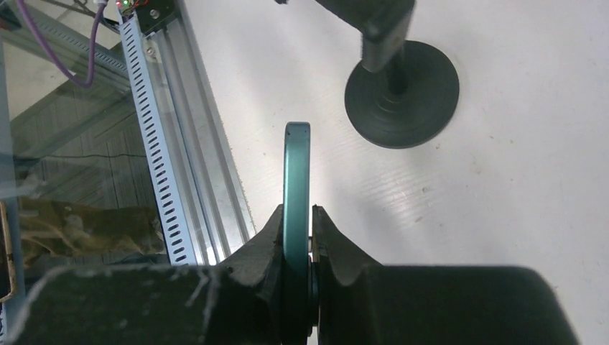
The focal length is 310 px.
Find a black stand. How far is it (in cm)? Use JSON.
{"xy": [400, 100], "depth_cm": 30.5}
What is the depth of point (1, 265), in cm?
49.0
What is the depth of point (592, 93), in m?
0.267
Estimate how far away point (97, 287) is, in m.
0.033
